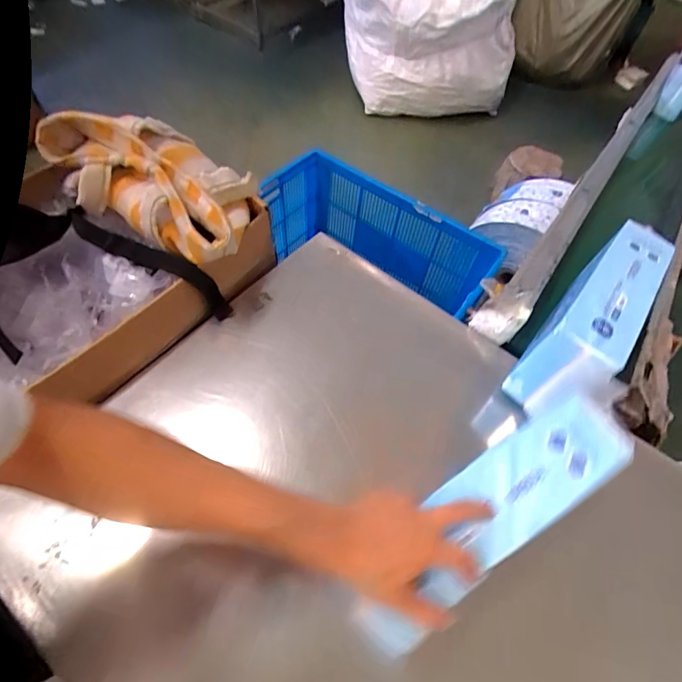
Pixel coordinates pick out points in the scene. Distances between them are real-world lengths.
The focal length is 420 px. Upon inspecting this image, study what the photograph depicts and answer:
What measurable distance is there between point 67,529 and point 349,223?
4.233 ft

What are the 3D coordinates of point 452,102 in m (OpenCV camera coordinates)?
(0.586, -1.258, 2.192)

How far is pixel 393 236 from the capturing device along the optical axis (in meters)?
1.487

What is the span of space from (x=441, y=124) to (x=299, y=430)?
2.266 metres

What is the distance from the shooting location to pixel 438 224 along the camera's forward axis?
133.8 centimetres

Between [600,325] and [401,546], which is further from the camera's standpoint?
[600,325]

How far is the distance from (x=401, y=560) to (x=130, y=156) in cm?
66.2

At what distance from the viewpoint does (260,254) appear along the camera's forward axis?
79.7 centimetres

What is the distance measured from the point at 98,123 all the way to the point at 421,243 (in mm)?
1031

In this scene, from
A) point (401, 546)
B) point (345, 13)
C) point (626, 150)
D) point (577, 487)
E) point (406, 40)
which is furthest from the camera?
point (345, 13)

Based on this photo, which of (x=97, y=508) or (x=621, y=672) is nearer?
(x=97, y=508)

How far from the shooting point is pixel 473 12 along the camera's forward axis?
6.022ft

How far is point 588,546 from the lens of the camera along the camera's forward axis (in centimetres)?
69.1

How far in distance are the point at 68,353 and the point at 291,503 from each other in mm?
494

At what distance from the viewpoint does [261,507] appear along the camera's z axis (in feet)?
1.105

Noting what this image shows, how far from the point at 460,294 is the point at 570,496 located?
112.9 centimetres

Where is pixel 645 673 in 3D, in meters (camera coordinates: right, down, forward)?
(0.448, 0.490, 0.612)

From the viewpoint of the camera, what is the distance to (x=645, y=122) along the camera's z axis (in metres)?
1.412

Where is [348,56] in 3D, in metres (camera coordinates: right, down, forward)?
(0.040, -1.447, 2.113)

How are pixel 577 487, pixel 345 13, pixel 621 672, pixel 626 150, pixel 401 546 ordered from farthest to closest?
pixel 345 13 → pixel 626 150 → pixel 621 672 → pixel 577 487 → pixel 401 546

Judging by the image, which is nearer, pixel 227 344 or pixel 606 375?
pixel 606 375

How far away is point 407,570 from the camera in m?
0.356

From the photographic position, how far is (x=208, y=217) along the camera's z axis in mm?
637
